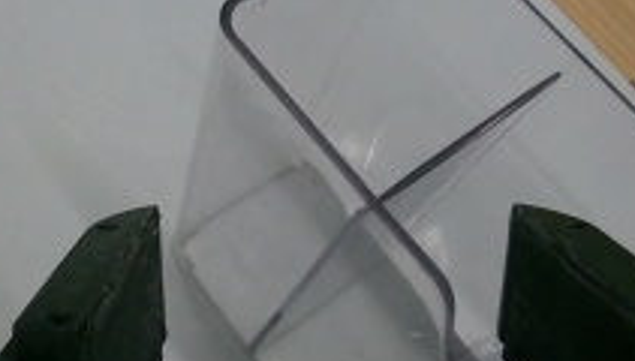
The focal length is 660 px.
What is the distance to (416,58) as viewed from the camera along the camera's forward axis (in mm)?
185

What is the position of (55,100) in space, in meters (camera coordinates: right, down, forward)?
(-0.085, -0.026, 0.209)

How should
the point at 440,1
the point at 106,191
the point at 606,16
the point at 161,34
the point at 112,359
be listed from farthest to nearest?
the point at 606,16 > the point at 161,34 > the point at 106,191 > the point at 440,1 > the point at 112,359

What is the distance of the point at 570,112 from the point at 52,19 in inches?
6.67

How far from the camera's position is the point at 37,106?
0.207 metres

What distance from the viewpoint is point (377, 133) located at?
219mm

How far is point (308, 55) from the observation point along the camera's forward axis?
0.530 feet

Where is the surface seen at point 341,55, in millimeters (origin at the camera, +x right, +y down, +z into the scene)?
(6, -33, 177)

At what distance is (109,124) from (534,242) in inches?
6.12

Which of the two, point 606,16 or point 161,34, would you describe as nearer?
point 161,34

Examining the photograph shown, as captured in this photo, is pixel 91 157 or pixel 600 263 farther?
pixel 91 157

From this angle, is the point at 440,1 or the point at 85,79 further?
the point at 85,79

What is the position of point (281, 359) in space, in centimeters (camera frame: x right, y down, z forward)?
(-1.1, 5.3, 19.1)

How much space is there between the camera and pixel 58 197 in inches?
7.64

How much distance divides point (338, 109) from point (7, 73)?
0.356 feet

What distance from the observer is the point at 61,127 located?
0.205m

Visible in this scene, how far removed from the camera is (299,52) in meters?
0.157

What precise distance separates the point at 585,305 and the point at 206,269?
13.3cm

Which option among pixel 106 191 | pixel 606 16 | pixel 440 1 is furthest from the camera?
pixel 606 16

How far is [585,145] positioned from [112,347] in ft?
0.439

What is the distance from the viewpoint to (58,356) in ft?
0.219

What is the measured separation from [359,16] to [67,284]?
110 mm

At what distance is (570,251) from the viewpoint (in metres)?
0.088
